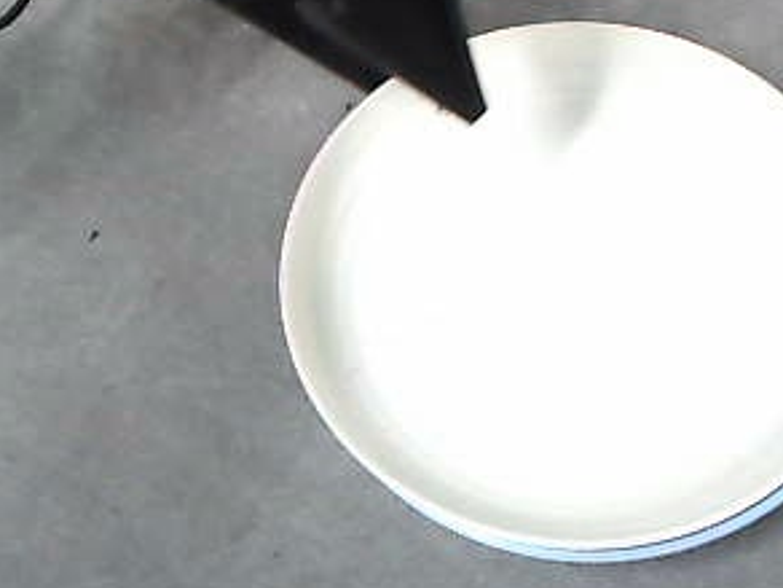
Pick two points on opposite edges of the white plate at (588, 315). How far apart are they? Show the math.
Actual size ≈ 19.9 cm
Opposite edges: (388, 488), (781, 95)
Apparent size = sqrt((781 - 388)^2 + (488 - 95)^2) = 556 px
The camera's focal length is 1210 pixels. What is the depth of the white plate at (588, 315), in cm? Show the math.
Depth = focal length * actual size / apparent size = 1210 * 19.9 / 556 = 43.3 cm
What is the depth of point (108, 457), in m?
0.45
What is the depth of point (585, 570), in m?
0.39
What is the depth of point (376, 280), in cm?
45.8
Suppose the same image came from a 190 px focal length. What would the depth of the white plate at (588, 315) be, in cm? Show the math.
Depth = focal length * actual size / apparent size = 190 * 19.9 / 556 = 6.8 cm
